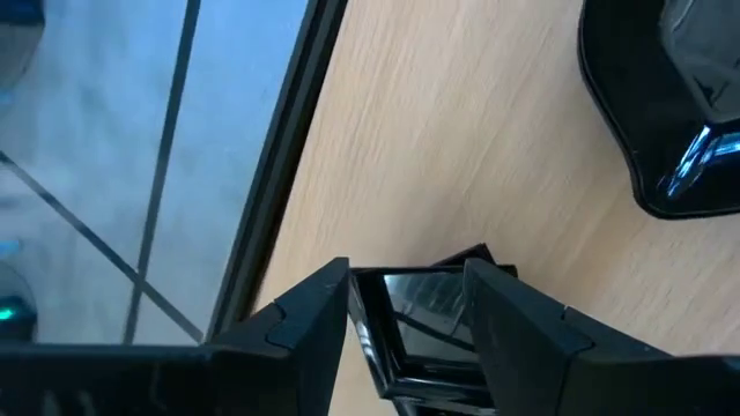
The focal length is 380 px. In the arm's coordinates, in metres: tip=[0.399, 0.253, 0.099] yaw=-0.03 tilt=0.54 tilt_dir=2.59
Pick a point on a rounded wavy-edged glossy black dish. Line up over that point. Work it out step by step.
Rounded wavy-edged glossy black dish: pixel (659, 53)
Spot straight below the gripper: (460, 244)
Offset right in the image ≈ 0.061 m
Offset up in the image ≈ 0.062 m
Image right, in the arm's axes = (cos(yaw), sin(yaw)) = (cos(-0.03), sin(-0.03)) = (1.000, -0.030)
Image up, in the arm's axes = (-sin(yaw), cos(yaw)) = (0.030, 1.000)
Move = offset right × image right + offset up × image up = 0.061 × (1.000, -0.030) + 0.062 × (0.030, 1.000) = (0.063, 0.060) m
Target = tip + move = (0.399, 0.253) + (0.063, 0.060) = (0.462, 0.313) m
Distance to move = √(0.063² + 0.060²) = 0.087 m
Lined up already (within 0.02 m)? 0.087 ≥ 0.02, so no
